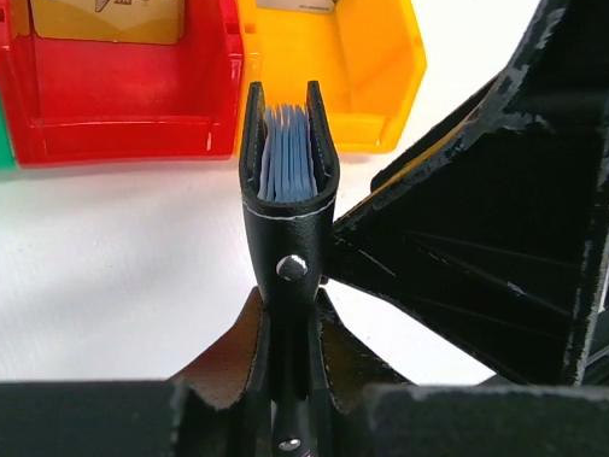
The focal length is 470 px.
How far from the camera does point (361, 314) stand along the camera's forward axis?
1.117ft

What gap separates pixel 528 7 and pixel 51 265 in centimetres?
47.9

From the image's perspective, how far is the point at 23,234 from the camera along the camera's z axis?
270mm

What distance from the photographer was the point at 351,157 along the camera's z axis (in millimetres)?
363

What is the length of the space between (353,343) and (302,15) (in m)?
0.327

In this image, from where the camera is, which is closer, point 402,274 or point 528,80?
point 528,80

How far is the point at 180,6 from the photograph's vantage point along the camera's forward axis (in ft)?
1.018

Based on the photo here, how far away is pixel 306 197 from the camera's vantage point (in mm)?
105

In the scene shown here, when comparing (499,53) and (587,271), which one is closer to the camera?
(587,271)

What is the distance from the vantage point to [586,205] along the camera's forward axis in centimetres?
9.2

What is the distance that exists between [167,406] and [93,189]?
28.5 centimetres

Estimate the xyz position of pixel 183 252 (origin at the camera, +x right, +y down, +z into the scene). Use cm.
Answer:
(-7.7, 1.6, 30.2)

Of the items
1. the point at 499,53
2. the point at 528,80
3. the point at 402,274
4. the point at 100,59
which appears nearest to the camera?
the point at 528,80

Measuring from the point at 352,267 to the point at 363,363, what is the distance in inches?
2.16

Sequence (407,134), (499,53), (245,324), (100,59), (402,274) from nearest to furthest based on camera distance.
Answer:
(245,324) → (402,274) → (100,59) → (407,134) → (499,53)

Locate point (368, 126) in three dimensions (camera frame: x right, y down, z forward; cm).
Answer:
(4.3, -6.9, 32.2)

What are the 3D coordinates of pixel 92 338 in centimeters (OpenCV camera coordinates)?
(-12.5, 6.4, 27.3)

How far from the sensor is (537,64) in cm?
8.2

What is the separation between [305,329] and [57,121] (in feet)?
0.659

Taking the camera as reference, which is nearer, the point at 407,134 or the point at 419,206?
the point at 419,206

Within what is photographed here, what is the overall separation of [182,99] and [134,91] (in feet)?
0.101

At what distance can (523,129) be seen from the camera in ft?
0.290

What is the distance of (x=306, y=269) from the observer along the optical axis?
4.00 inches
